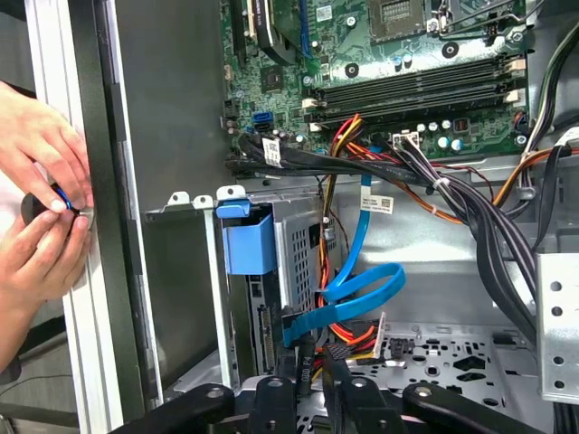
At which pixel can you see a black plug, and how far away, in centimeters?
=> (309, 361), 15.2 cm
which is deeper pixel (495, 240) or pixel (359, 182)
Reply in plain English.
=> Pixel (359, 182) is further away.
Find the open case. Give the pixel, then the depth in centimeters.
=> (164, 136), 24.5 cm
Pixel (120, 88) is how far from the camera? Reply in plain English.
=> The camera is 19.7 cm from pixel (120, 88).
